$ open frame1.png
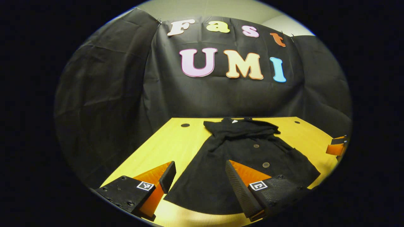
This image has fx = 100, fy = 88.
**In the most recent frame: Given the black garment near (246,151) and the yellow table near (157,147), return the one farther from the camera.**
yellow table

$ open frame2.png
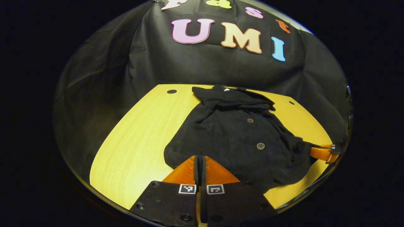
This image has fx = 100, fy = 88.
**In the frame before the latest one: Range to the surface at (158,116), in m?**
0.820

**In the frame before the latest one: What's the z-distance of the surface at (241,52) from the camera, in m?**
0.636

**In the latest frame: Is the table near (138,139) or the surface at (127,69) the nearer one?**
table near (138,139)

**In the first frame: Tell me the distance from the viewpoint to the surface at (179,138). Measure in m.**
0.390

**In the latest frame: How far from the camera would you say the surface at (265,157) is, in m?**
0.179

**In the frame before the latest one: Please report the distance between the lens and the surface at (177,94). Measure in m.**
0.747

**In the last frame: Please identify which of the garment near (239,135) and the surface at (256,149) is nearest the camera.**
surface at (256,149)

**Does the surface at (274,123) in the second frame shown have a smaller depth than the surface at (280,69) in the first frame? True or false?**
True

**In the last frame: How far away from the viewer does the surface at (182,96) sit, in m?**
0.438

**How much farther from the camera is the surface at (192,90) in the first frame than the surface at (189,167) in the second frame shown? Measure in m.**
0.624

